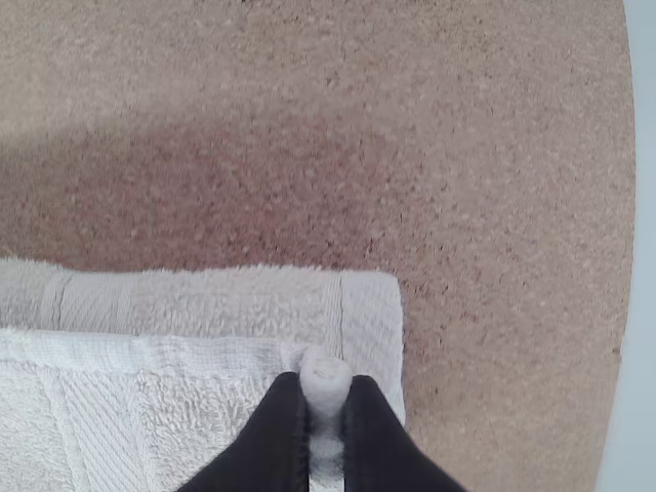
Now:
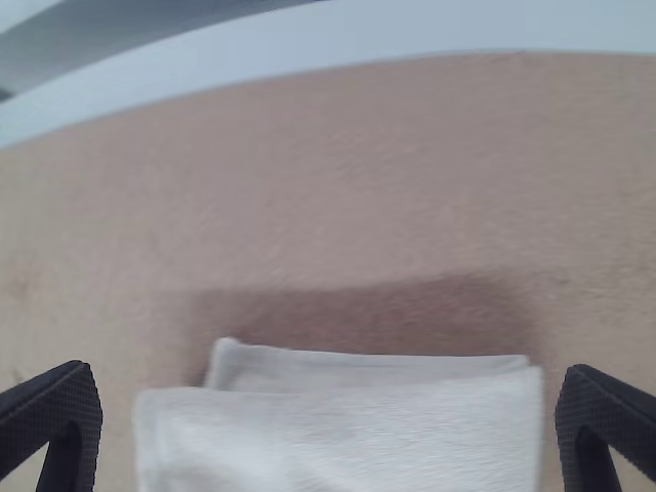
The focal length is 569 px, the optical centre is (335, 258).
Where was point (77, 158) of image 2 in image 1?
out of view
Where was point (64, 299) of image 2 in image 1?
out of view
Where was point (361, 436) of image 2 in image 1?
out of view
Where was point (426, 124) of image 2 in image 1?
out of view
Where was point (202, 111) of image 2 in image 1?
out of view
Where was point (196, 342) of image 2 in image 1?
out of view
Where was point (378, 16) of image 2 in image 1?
out of view
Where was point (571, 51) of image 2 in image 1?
out of view
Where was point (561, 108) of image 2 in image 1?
out of view
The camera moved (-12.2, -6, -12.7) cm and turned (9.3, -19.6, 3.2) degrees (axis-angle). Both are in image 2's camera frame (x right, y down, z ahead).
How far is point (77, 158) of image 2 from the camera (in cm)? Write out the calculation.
In image 1: out of view, so can't triangulate
Depth by eye ~ 38.7 cm
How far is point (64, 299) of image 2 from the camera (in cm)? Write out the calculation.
In image 1: out of view, so can't triangulate
Depth by eye ~ 38.0 cm
